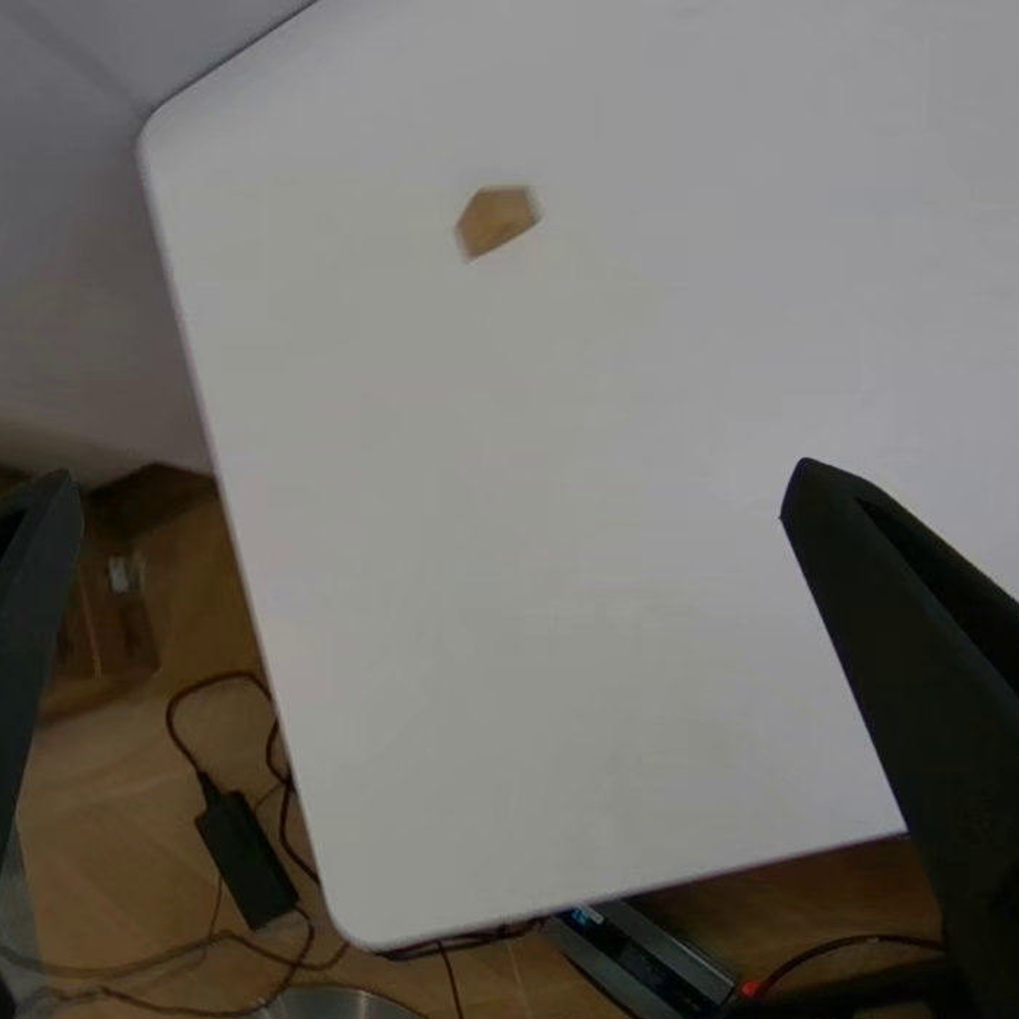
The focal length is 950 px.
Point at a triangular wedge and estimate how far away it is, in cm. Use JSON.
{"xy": [497, 220], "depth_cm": 54.6}
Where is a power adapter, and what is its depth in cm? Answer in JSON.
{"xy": [246, 857], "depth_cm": 142.7}
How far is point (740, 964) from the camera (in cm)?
111.6
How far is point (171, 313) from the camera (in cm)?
96.8
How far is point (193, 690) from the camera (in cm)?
152.4
